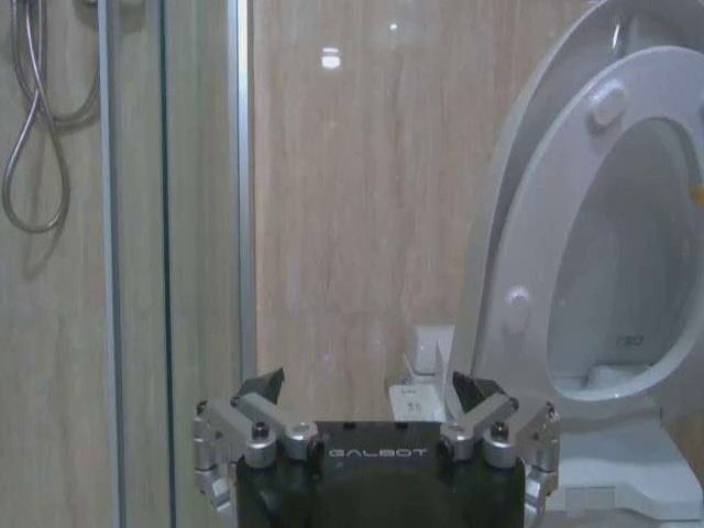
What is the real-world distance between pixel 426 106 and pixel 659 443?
682 millimetres

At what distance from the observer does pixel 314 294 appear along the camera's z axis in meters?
0.88

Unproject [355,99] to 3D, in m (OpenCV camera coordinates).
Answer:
(0.006, -0.314, 0.887)

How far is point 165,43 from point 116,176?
17.1 centimetres

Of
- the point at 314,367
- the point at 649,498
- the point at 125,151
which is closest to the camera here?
the point at 125,151

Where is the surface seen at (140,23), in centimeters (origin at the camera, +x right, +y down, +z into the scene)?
(-28.5, -24.7, 48.0)

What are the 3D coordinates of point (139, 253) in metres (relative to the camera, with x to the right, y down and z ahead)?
(-0.265, -0.014, 0.445)

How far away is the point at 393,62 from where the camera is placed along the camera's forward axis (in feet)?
2.92

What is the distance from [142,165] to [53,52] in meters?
0.62

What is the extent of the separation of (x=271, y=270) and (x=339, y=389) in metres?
0.27

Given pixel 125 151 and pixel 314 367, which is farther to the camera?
pixel 314 367

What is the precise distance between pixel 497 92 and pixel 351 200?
1.401 ft

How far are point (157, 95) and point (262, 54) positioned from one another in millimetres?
440

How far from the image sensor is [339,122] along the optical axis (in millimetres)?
886

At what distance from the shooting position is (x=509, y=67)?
906mm

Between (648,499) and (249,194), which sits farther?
(249,194)

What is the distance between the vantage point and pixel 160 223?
472mm

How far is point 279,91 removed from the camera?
0.87m

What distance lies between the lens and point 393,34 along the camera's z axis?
0.89m

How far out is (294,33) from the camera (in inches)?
34.37

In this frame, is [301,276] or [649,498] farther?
[301,276]

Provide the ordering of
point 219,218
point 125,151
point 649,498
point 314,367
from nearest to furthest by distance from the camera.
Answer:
1. point 125,151
2. point 649,498
3. point 219,218
4. point 314,367

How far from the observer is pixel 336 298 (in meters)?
0.88
